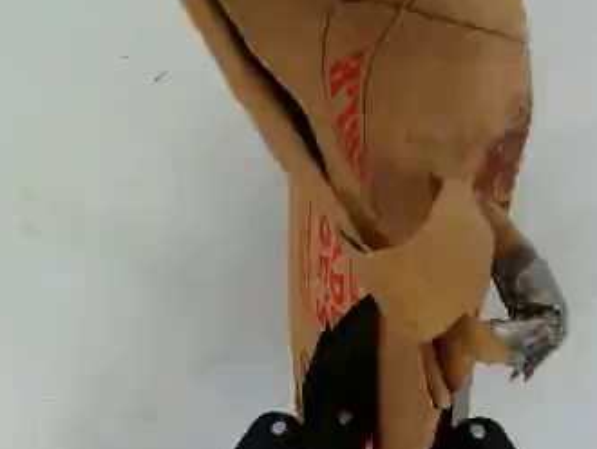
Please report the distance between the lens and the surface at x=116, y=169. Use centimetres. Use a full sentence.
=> Measured from the camera, the surface at x=116, y=169 is 50.6 centimetres away.
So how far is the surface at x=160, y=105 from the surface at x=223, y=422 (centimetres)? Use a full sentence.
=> Measured in 3D, the distance from the surface at x=160, y=105 to the surface at x=223, y=422 is 38.4 centimetres.
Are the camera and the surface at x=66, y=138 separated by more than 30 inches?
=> No.
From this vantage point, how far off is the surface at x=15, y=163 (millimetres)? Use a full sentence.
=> Seen from the camera, the surface at x=15, y=163 lies at a depth of 522 millimetres.
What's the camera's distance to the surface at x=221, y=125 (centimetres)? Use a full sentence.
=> Along the camera's viewing axis, the surface at x=221, y=125 is 47.6 centimetres out.
